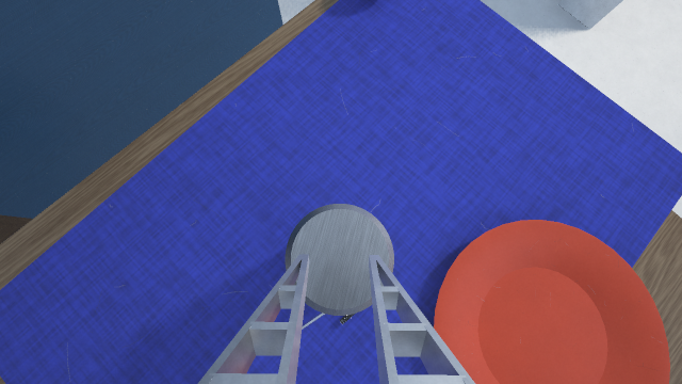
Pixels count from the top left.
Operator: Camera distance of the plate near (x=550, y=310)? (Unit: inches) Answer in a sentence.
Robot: The plate near (x=550, y=310) sits 10.9 inches from the camera.
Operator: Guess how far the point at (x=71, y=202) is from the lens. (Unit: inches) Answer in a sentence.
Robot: The point at (x=71, y=202) appears at a camera distance of 11.5 inches.
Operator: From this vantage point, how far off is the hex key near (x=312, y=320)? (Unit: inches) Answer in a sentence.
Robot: The hex key near (x=312, y=320) appears at a camera distance of 10.6 inches.
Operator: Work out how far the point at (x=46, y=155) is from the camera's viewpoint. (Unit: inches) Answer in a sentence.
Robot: The point at (x=46, y=155) lies at roughly 21.0 inches from the camera.
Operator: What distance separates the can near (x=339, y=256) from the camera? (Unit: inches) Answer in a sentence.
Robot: Relative to the camera, the can near (x=339, y=256) sits at a depth of 6.6 inches.
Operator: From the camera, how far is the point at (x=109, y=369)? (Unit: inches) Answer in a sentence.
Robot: The range from the camera to the point at (x=109, y=369) is 10.2 inches.
